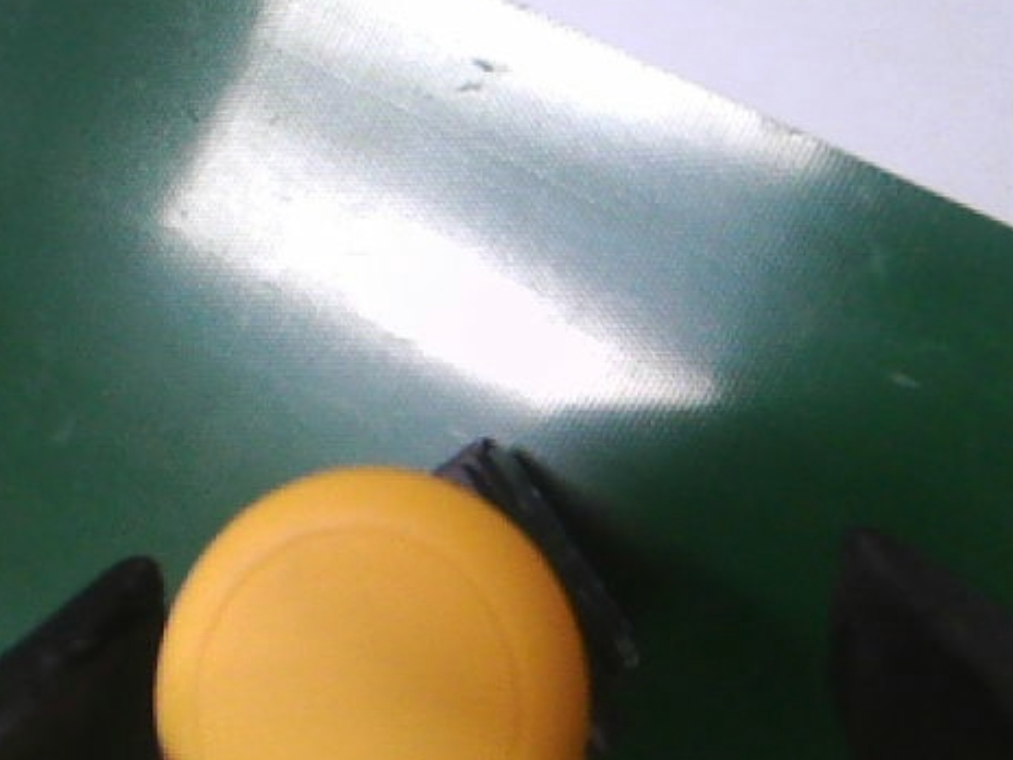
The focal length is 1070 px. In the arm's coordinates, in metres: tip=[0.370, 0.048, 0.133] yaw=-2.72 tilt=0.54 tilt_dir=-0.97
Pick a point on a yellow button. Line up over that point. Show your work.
Yellow button: at (372, 678)
Going straight down, the gripper lands at: (516, 630)
Offset right in the picture ≈ -0.009 m
Offset up in the picture ≈ 0.000 m
Picture right, in the arm's axes = (cos(yaw), sin(yaw)) = (cos(-2.72), sin(-2.72)) = (-0.912, -0.409)
Picture up, in the arm's axes = (-sin(yaw), cos(yaw)) = (0.409, -0.912)
Move = offset right × picture right + offset up × picture up = -0.009 × (-0.912, -0.409) + 0.000 × (0.409, -0.912) = (0.008, 0.004) m
Goal = tip + move = (0.370, 0.048) + (0.008, 0.004) = (0.378, 0.052) m
Distance to move = √(0.008² + 0.004²) = 0.009 m
Already lined up (within 0.02 m)? 0.009 < 0.02, so yes
